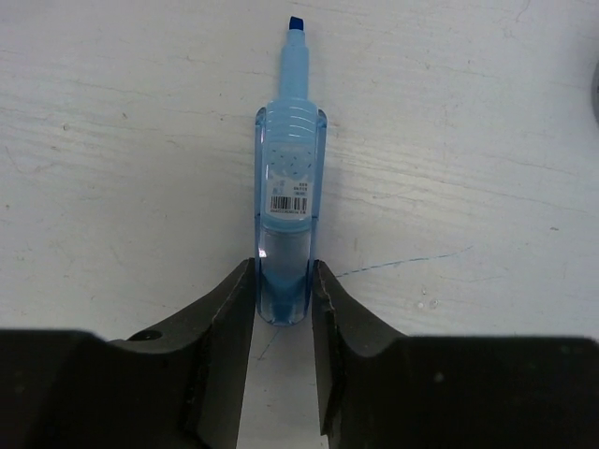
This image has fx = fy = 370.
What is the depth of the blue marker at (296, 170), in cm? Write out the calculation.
Physical span ≈ 2.5 cm
Edge pixels: (255, 169), (322, 172)
Apparent span = √((322 - 255)² + (172 - 169)²) = 67 px
Depth = focal length × physical span / apparent span = 370 × 2.5 / 67 = 13.8 cm
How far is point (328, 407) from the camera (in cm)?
7.4
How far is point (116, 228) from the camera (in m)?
0.15
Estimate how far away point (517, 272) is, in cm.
15.0
